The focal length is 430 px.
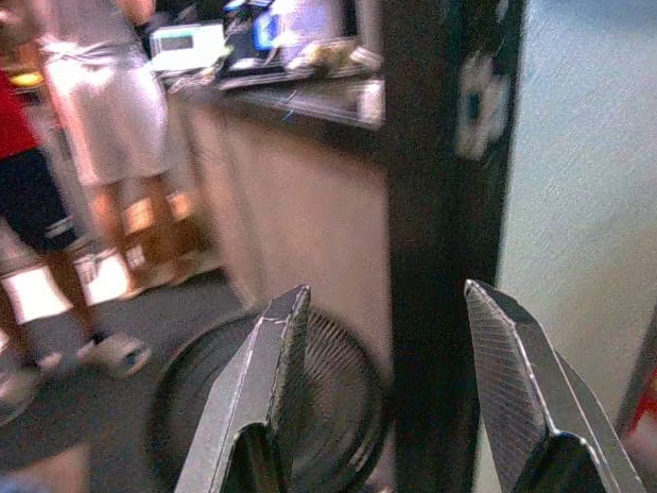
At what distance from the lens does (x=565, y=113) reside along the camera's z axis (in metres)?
0.303

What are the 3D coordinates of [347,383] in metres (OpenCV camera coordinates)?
(0.027, 0.199, 0.630)

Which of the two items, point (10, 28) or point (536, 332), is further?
point (10, 28)

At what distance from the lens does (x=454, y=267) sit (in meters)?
0.382

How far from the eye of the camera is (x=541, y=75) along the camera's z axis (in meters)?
0.284

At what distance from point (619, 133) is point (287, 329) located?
0.362 metres

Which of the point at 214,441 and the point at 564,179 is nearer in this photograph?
the point at 214,441

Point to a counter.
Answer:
[299, 193]

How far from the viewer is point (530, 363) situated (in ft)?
0.244

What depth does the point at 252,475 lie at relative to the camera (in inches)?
2.69

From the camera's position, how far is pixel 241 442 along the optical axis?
65mm

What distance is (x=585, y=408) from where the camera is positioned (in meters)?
0.068

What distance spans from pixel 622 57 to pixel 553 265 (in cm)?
16.5

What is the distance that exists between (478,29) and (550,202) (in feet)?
0.463

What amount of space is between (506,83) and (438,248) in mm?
148

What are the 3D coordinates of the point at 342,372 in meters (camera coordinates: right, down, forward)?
(0.019, 0.183, 0.628)

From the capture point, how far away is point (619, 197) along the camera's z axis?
371 millimetres

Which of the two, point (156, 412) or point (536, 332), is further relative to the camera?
point (156, 412)
